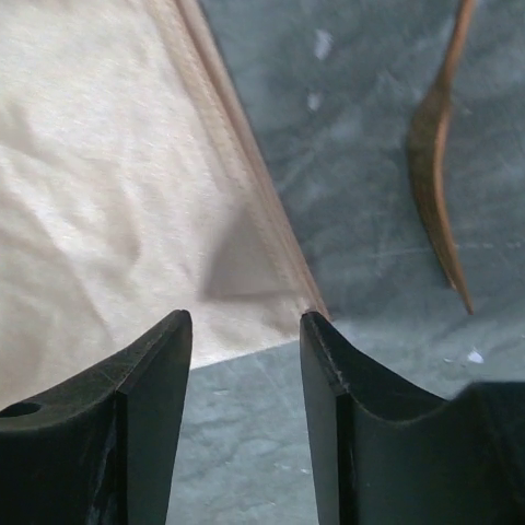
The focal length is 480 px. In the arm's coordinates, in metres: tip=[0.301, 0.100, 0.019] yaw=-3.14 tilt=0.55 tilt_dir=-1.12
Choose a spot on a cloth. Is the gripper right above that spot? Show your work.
Cloth: at (34, 205)
Spot straight below the gripper: (256, 302)
Error right in the image ≈ -0.080 m
Error up in the image ≈ 0.029 m
Image right, in the arm's axes = (cos(yaw), sin(yaw)) = (cos(-3.14), sin(-3.14)) = (-1.000, -0.002)
Image up, in the arm's axes = (-sin(yaw), cos(yaw)) = (0.002, -1.000)
Move = error right × image right + error up × image up = -0.080 × (-1.000, -0.002) + 0.029 × (0.002, -1.000) = (0.080, -0.029) m
Target = tip + move = (0.301, 0.100) + (0.080, -0.029) = (0.381, 0.071) m
Distance to move = √(0.080² + (-0.029)²) = 0.085 m
Lined up (within 0.02 m)? 0.085 ≥ 0.02, so no
